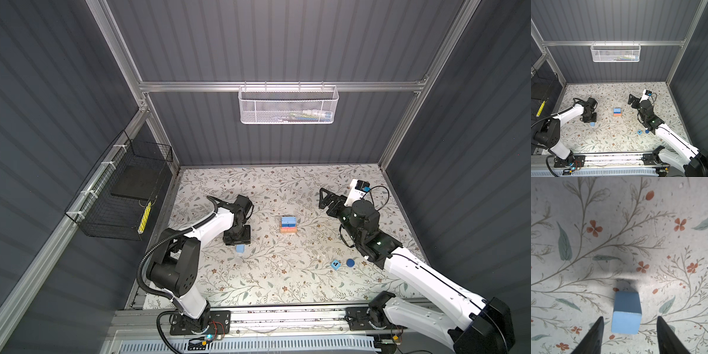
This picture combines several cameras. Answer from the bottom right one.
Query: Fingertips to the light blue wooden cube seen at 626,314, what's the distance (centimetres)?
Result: ~0.8 centimetres
